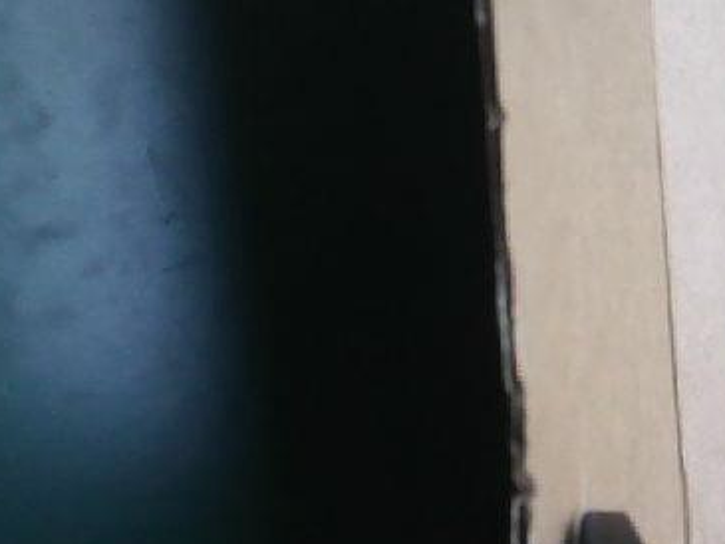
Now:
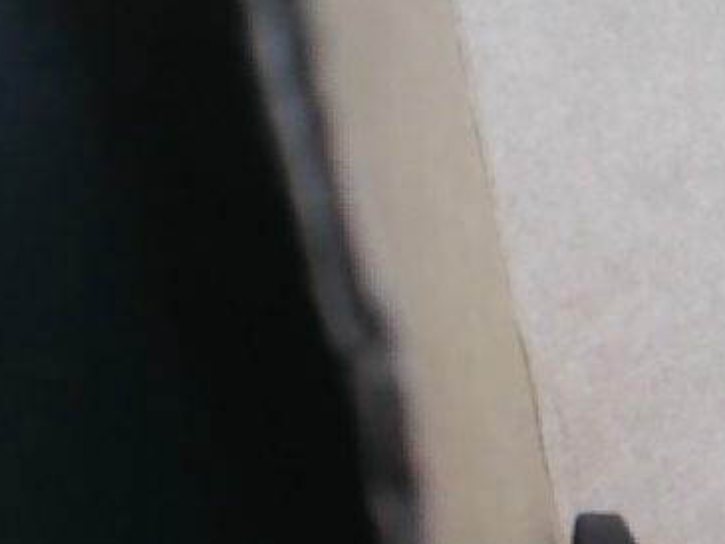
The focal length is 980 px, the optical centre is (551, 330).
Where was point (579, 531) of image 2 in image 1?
on the gripper
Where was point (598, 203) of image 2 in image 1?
out of view
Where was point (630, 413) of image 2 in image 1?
out of view
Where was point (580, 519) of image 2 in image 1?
on the gripper
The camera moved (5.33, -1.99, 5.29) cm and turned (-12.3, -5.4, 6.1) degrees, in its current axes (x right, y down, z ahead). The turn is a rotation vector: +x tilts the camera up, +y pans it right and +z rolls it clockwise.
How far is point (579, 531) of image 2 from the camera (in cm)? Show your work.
In image 1: it moves with the camera, so can't triangulate
Estimated depth ≈ 11.1 cm
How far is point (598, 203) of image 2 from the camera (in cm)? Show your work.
In image 1: out of view, so can't triangulate
Estimated depth ≈ 15.7 cm
